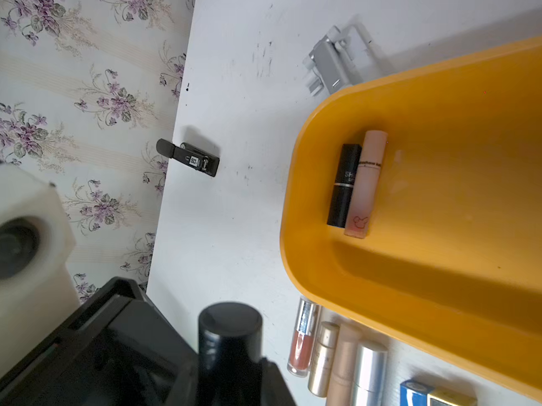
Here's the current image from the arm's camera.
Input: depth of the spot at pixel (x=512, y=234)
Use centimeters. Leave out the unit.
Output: 21.5
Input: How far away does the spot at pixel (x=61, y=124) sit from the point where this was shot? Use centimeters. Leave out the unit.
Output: 52.5
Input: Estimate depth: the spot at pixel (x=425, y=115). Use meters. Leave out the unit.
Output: 0.250
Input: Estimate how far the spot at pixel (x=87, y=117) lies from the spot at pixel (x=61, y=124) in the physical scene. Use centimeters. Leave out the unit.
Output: 5.3
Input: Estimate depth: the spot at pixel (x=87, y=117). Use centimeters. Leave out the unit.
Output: 55.6
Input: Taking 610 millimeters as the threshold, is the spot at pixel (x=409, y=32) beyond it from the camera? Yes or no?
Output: No
